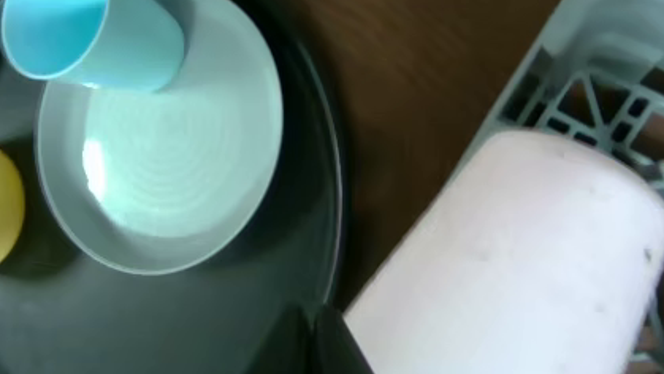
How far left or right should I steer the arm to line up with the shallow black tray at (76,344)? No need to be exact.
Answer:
16 centimetres left
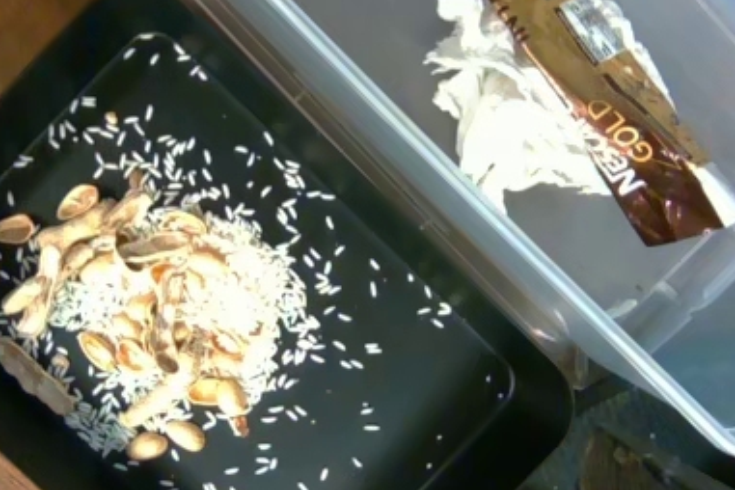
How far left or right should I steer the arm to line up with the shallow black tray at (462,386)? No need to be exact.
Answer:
9 centimetres right
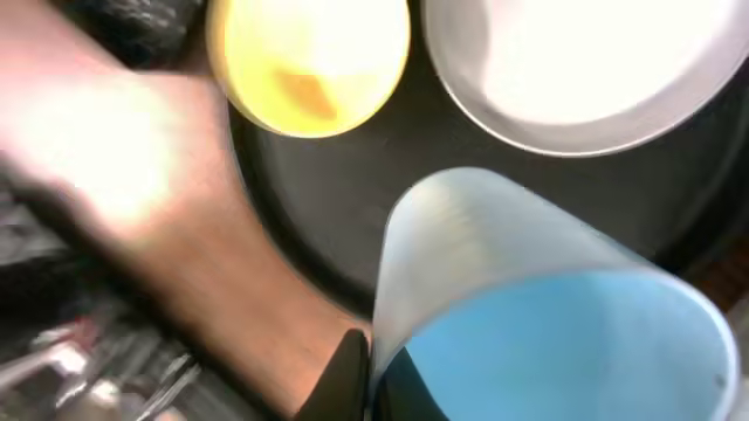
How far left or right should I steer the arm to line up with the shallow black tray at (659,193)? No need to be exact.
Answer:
19 centimetres right
